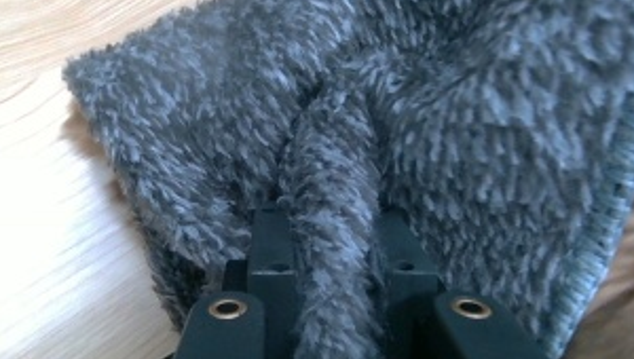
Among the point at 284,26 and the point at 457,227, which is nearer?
the point at 457,227

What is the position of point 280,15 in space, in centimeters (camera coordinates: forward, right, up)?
(12.8, -1.0, 4.5)

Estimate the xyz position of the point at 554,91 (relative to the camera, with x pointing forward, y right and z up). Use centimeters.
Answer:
(9.2, 4.5, 1.6)

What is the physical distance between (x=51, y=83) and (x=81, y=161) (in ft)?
0.119

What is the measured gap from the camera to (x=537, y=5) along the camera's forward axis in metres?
0.096

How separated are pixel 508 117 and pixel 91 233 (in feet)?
0.439

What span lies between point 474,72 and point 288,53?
48mm

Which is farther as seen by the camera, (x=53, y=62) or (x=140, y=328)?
(x=53, y=62)

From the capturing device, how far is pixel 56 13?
0.185 m

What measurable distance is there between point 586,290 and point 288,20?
0.310 feet

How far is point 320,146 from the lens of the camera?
0.349 ft

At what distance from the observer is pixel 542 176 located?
9.3cm

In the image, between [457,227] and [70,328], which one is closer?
[457,227]

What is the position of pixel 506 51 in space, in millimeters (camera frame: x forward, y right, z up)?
(96, 37, 25)

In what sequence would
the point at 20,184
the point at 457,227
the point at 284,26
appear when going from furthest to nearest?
the point at 20,184, the point at 284,26, the point at 457,227

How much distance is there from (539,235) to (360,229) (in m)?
0.035

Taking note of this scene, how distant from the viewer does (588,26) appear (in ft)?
0.297

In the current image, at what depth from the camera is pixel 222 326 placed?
66 mm

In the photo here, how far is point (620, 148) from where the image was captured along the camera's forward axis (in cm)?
8.6

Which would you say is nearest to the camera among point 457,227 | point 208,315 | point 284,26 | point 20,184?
point 208,315

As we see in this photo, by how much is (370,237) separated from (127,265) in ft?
0.324

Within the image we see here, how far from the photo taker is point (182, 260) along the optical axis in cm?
10.9

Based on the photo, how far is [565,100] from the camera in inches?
3.60
